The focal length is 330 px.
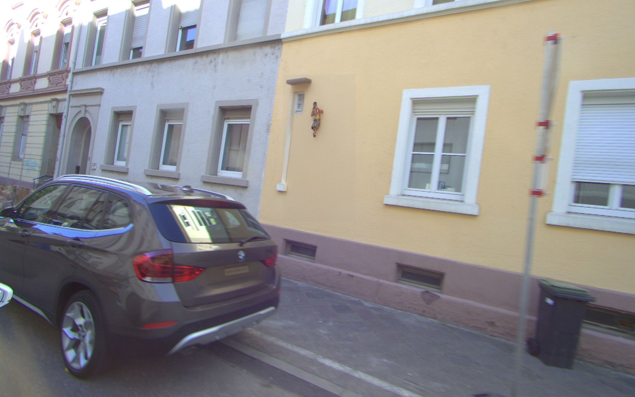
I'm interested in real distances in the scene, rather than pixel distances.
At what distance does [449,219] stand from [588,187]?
1934mm

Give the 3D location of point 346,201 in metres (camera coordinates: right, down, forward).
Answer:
(0.51, -0.10, 6.03)

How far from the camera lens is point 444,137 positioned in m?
5.47

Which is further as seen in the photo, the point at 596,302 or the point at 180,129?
the point at 180,129

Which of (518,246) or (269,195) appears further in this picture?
(269,195)

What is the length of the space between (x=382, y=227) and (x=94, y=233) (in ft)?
13.5

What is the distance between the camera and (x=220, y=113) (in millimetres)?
7912

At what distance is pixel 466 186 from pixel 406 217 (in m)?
1.04

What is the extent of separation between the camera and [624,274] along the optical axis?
4087 millimetres

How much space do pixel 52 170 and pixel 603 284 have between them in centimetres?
1650

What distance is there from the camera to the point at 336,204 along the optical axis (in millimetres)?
6141

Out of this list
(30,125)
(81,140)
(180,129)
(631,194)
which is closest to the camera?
(631,194)

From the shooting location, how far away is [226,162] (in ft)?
27.2

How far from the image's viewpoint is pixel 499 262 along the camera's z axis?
4.76 metres

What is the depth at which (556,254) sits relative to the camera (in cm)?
444

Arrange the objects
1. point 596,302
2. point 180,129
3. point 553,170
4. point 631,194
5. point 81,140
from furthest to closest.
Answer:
1. point 81,140
2. point 180,129
3. point 631,194
4. point 596,302
5. point 553,170

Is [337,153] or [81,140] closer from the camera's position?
[337,153]

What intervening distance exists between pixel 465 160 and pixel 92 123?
1134cm

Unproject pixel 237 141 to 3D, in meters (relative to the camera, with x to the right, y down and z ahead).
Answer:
(-2.10, -1.64, 8.41)

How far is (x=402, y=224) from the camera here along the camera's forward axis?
5506mm

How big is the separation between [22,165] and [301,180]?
1336cm

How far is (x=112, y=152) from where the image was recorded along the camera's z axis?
10244 mm

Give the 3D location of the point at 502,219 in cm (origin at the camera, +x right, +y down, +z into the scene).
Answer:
(269, 17, 478)
